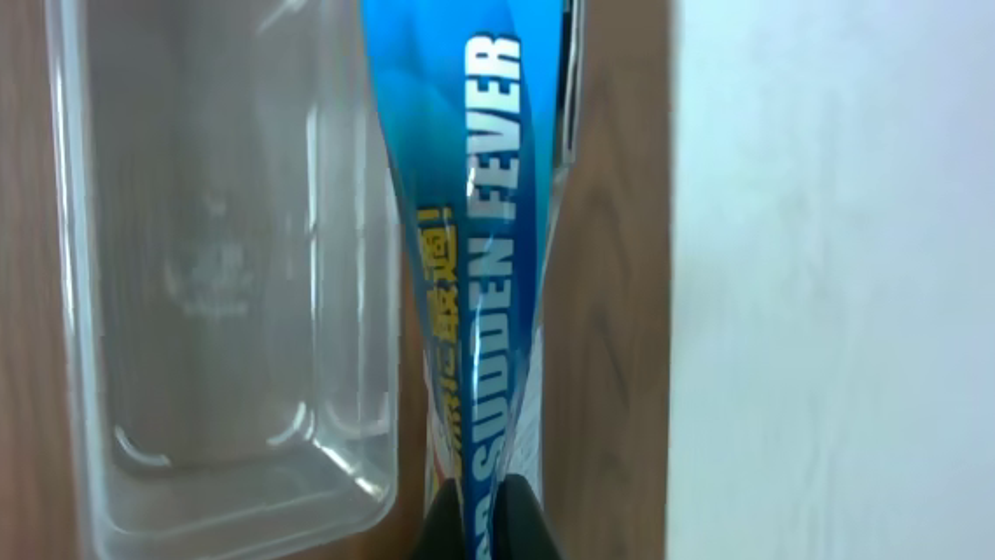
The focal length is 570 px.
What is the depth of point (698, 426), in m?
0.526
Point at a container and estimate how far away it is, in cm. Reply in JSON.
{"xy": [231, 238], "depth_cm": 31.8}
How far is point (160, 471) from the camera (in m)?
0.311
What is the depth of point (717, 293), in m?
0.500
